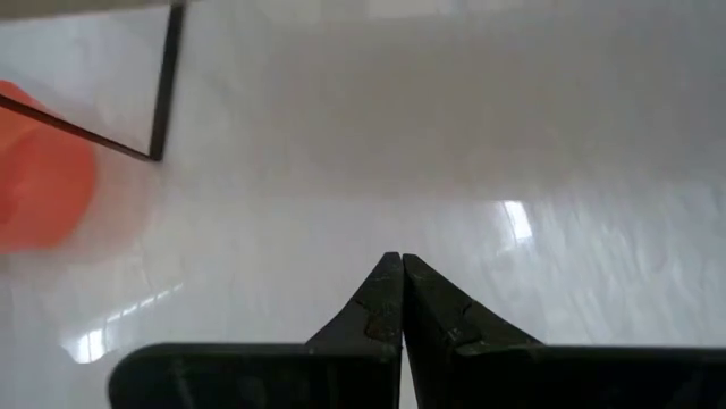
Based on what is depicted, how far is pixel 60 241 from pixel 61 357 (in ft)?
0.254

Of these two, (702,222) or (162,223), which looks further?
(162,223)

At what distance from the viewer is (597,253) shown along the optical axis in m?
0.190

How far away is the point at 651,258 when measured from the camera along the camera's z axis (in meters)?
0.185

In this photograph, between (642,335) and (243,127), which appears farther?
(243,127)

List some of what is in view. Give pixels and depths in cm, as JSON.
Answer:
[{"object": "shelf", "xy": [168, 85], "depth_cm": 26.0}]

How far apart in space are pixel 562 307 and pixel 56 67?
15.50 inches

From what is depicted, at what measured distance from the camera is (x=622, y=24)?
0.683 ft

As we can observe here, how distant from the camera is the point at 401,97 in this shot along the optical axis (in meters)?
0.226

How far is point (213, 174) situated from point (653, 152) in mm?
259

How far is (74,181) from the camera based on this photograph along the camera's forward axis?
0.820ft

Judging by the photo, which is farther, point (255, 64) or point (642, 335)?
point (255, 64)

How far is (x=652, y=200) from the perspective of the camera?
0.189m

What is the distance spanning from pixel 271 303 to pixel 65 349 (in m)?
0.148

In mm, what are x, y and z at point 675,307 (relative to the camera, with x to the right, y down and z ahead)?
(151, 50, 179)

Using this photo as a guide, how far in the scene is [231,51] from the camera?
256 mm

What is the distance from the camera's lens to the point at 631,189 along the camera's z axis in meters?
0.192

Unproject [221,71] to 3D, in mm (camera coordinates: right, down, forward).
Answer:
(-103, -94, 254)
